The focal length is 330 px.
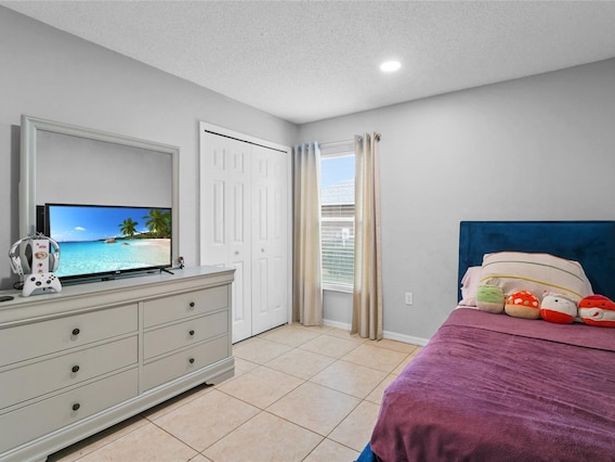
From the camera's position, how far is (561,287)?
88.1 inches

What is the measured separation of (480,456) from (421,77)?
2810 mm

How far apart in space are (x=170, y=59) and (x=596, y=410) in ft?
10.4

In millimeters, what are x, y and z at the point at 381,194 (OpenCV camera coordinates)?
(812, -397, 3643)

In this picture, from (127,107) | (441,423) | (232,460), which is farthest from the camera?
(127,107)

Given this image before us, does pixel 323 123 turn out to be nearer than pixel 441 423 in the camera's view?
No

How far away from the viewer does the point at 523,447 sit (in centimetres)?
97

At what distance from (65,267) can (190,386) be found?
1.16 meters

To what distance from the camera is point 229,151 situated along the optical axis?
342cm

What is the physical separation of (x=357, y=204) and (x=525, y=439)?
294 cm

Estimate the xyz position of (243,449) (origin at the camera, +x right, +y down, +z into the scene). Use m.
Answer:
(-0.35, 1.20, 1.85)

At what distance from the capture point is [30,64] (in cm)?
211

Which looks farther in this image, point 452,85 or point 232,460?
point 452,85

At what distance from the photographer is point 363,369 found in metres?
2.88

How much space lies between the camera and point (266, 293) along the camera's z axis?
391 centimetres

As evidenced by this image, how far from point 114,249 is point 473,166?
10.2 ft

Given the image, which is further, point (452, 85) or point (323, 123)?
point (323, 123)

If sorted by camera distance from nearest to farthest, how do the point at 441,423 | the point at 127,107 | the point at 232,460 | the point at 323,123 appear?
1. the point at 441,423
2. the point at 232,460
3. the point at 127,107
4. the point at 323,123

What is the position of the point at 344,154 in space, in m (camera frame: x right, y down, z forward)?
(0.45, -0.91, 3.97)

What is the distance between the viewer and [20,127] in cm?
206

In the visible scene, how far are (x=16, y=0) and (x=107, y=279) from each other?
5.61 ft

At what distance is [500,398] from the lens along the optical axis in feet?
3.86

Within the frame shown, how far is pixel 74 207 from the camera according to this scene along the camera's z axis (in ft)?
7.22
